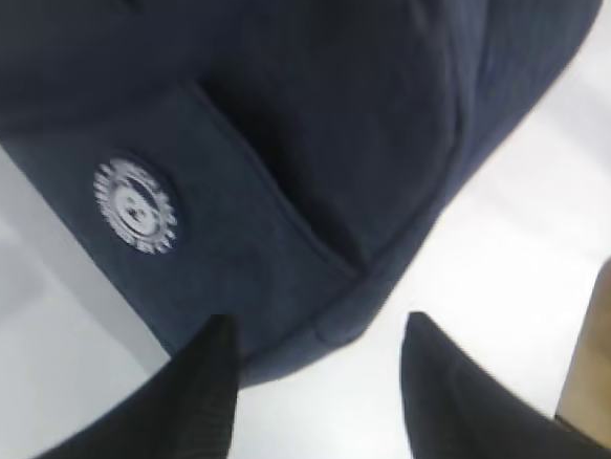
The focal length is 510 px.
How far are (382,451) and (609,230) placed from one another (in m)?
0.221

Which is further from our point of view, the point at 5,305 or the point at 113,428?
the point at 5,305

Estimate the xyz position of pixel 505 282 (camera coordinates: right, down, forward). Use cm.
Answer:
(11.7, 3.1, 30.2)

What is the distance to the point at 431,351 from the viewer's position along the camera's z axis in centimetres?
9.6

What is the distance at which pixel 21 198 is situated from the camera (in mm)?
222

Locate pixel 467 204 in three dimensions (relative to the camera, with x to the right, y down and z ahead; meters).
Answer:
(0.098, -0.015, 0.309)

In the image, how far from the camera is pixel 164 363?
0.225 m

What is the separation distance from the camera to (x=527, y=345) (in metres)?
0.295

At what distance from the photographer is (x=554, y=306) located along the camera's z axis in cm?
31.1

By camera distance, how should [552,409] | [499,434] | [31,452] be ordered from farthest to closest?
1. [552,409]
2. [31,452]
3. [499,434]

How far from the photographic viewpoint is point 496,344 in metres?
0.288

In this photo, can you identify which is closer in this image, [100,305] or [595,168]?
[100,305]

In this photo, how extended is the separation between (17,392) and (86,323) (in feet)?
0.112

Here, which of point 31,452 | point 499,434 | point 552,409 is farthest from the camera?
point 552,409

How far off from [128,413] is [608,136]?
0.397 m

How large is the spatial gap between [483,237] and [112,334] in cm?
20.9

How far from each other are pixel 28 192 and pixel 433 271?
204 millimetres

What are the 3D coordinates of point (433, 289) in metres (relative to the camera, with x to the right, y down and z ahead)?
(0.070, 0.033, 0.283)

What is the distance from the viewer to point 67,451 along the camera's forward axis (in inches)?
2.74

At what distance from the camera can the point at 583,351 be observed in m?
0.310

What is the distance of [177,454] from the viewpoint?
0.075 m

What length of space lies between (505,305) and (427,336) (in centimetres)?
21.6

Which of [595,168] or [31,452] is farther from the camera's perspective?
[595,168]
